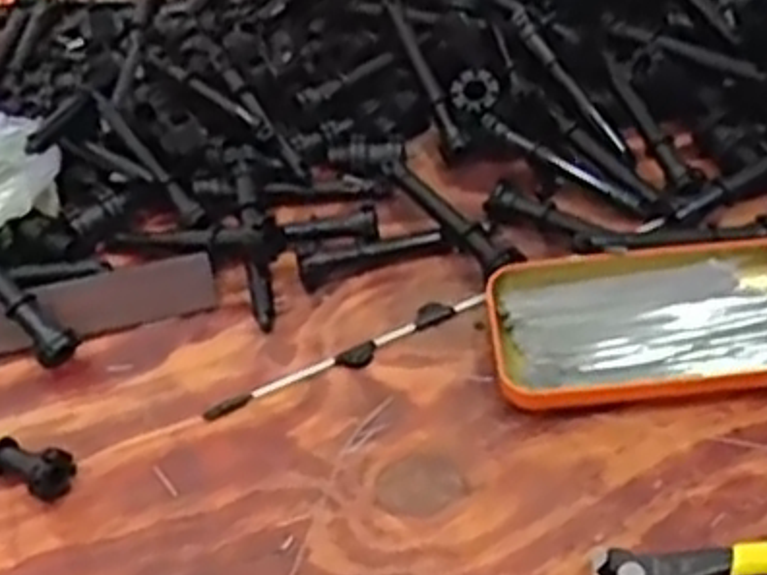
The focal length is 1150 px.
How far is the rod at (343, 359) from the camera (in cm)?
50.2
